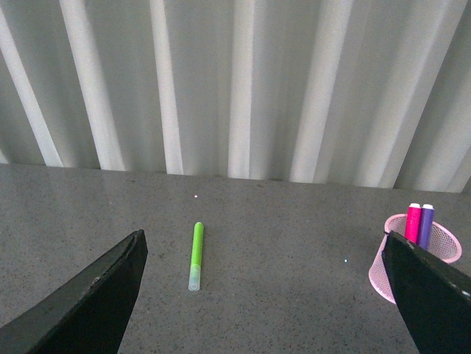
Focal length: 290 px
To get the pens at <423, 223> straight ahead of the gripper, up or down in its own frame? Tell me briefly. Move down.
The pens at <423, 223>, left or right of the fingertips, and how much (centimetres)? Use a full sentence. Taken left-right from the claw, the pens at <423, 223> is located 22.6 cm to the right.
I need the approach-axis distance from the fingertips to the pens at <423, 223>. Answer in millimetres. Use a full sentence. Along the gripper's pointing direction, the pens at <423, 223> lies ahead of the fingertips by 210 mm.
